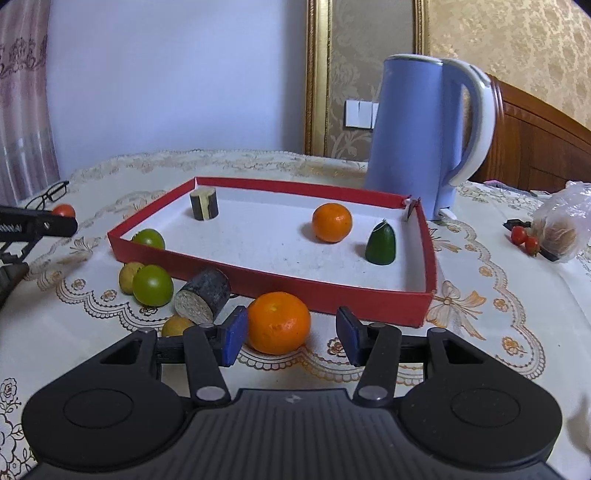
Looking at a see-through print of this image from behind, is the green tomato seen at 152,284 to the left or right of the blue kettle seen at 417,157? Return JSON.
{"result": "right"}
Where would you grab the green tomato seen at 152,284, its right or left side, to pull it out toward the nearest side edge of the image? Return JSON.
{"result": "left"}
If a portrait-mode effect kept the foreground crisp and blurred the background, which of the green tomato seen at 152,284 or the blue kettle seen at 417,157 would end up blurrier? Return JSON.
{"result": "the blue kettle"}
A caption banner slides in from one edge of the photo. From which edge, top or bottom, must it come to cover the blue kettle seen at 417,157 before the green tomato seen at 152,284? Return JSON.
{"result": "top"}
